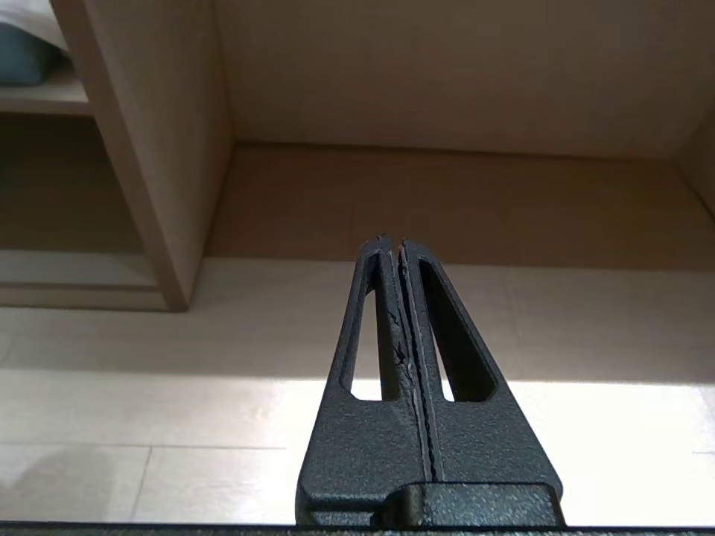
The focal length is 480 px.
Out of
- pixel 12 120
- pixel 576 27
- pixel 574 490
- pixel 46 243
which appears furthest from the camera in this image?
pixel 12 120

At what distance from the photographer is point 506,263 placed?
1011 mm

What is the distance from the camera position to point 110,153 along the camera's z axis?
61.9cm

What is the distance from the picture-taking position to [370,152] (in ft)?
4.02

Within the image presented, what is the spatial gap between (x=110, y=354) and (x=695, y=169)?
4.527 ft

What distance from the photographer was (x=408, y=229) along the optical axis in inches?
41.35

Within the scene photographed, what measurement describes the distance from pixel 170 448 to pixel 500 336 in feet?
1.95

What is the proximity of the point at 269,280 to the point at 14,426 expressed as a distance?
473 millimetres

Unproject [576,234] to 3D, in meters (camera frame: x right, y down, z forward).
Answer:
(0.492, -0.075, 1.077)

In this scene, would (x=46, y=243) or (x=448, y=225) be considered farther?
(x=448, y=225)

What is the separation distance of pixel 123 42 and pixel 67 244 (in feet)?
1.50

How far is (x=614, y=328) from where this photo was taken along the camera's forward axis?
0.92 meters

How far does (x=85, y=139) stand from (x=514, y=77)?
979mm

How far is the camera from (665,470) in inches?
29.47

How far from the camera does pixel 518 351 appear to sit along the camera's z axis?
2.874 feet

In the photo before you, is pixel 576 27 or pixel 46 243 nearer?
pixel 46 243

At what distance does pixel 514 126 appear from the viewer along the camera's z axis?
1188 mm

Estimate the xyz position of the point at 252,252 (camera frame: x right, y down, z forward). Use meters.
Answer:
(-0.217, -0.032, 0.995)

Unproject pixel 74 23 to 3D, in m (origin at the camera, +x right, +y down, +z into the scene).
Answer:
(-0.299, -0.258, 0.506)

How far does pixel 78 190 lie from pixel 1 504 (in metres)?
0.58

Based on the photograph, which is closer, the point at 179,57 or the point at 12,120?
the point at 179,57

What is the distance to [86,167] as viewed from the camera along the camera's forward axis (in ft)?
3.35

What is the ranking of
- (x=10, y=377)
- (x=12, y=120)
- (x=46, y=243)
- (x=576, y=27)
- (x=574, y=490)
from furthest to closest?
1. (x=12, y=120)
2. (x=576, y=27)
3. (x=46, y=243)
4. (x=10, y=377)
5. (x=574, y=490)
